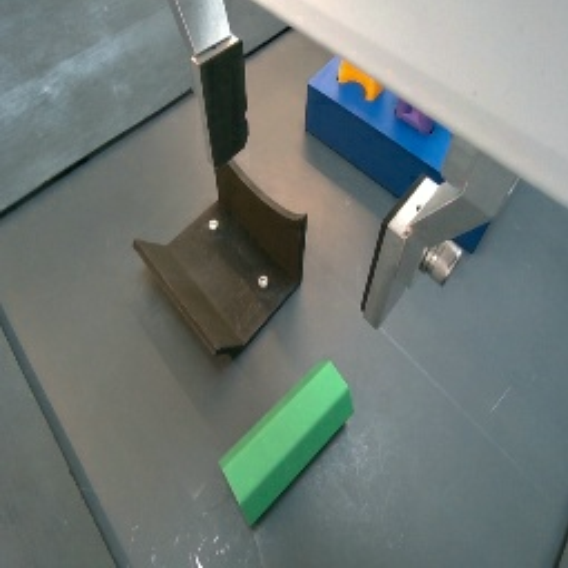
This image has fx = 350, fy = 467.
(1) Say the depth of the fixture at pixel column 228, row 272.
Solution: That's 0.340 m.
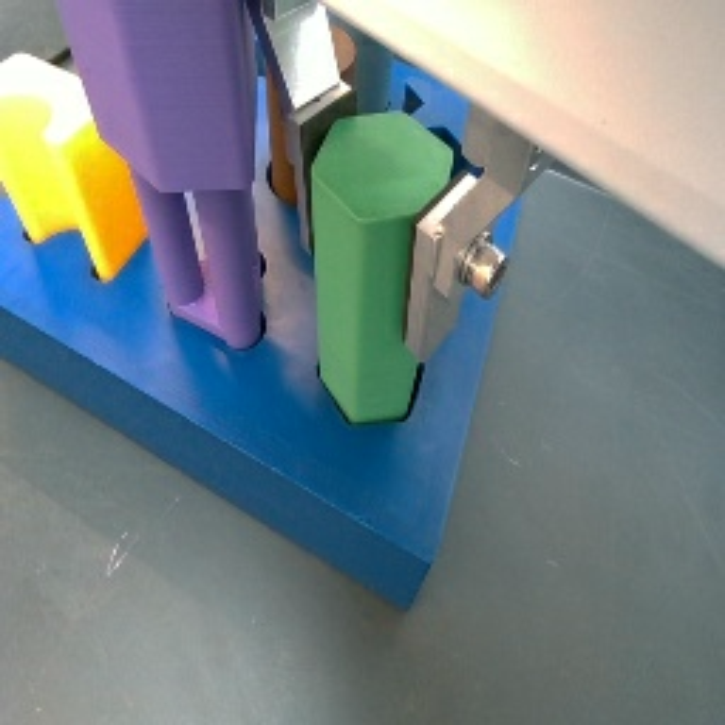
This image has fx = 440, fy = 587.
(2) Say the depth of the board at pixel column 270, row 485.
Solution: That's 0.165 m.
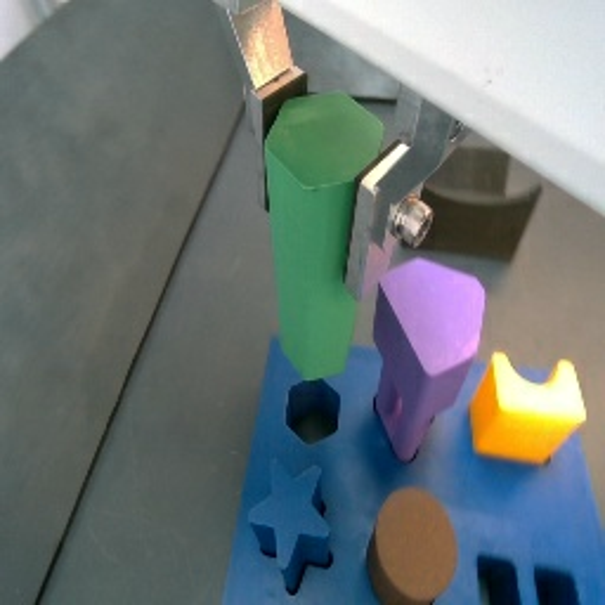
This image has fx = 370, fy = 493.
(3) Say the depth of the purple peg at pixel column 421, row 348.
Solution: That's 0.182 m.
